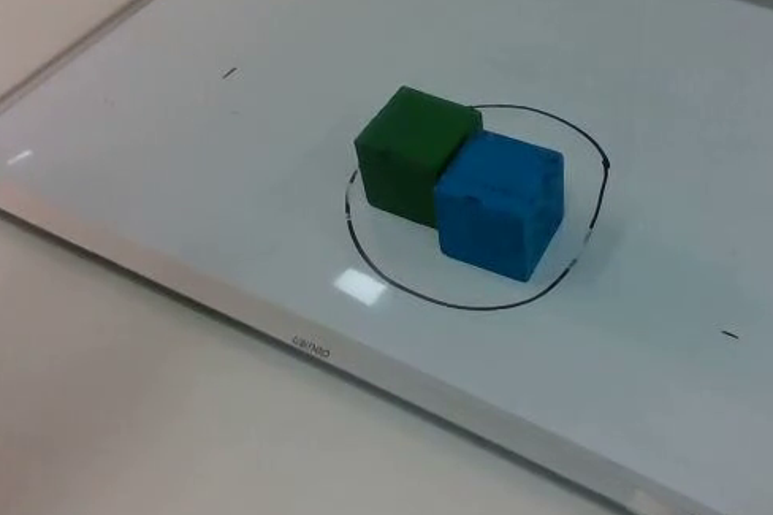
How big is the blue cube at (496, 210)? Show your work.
Real span ≈ 6.6 cm
Endpoints: (478, 265), (519, 142)
Span in the image = √((519 − 478)² + (265 − 142)²) = 130 px
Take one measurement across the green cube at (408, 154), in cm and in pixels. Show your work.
Real span ≈ 6.6 cm
Endpoints: (382, 210), (436, 97)
Span in the image = √((436 − 382)² + (210 − 97)²) = 125 px
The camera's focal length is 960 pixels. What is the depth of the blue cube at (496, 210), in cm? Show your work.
Depth = focal length × real span ÷ span in the image = 960 × 6.6 ÷ 130 = 48.7 cm
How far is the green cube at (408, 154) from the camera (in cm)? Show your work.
Depth = focal length × real span ÷ span in the image = 960 × 6.6 ÷ 125 = 50.7 cm
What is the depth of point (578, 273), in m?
0.495
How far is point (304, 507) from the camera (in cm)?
41.9
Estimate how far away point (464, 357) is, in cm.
46.3
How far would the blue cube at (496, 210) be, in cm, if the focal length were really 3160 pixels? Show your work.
Depth = focal length × real span ÷ span in the image = 3160 × 6.6 ÷ 130 = 160.4 cm
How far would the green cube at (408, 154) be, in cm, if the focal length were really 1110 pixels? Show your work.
Depth = focal length × real span ÷ span in the image = 1110 × 6.6 ÷ 125 = 58.6 cm
